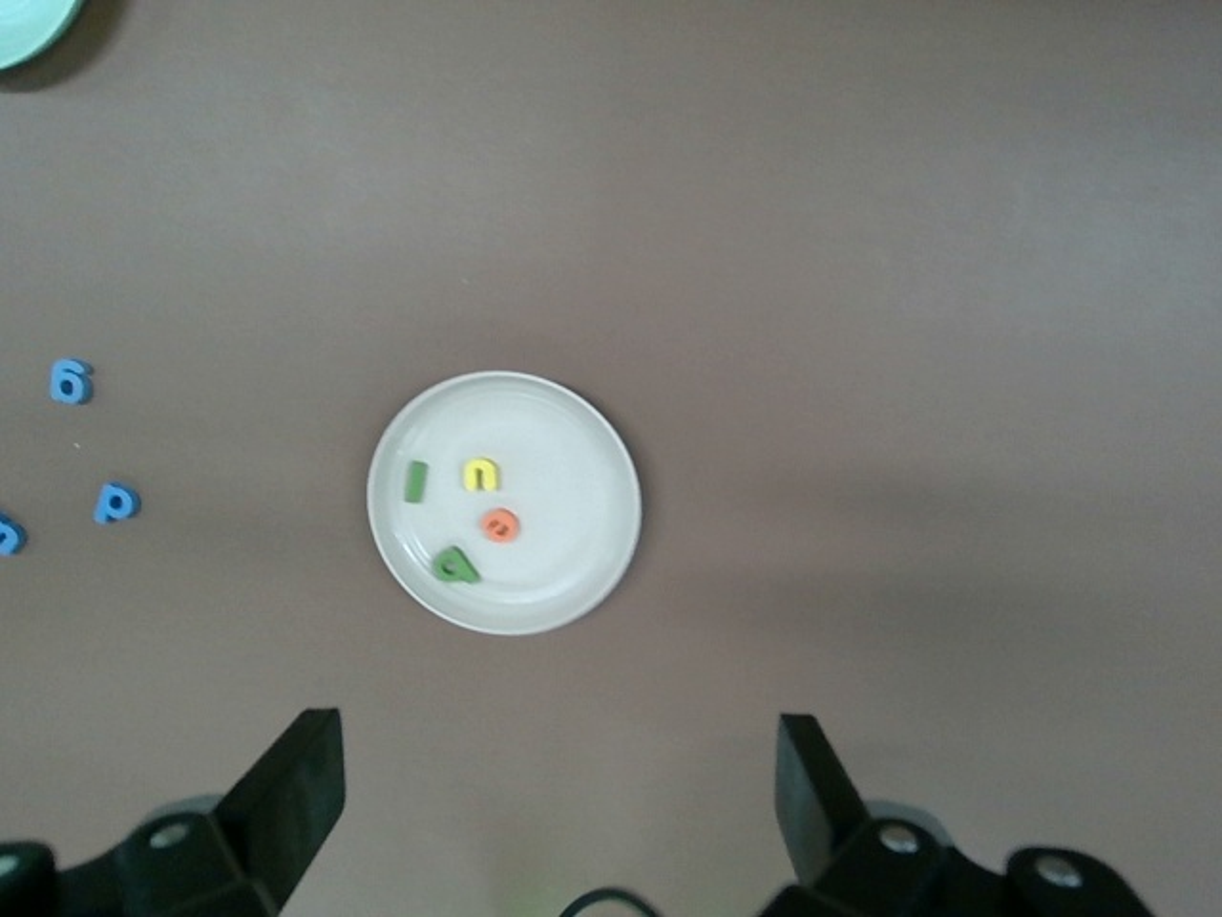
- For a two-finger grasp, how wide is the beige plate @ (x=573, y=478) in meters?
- 0.200 m
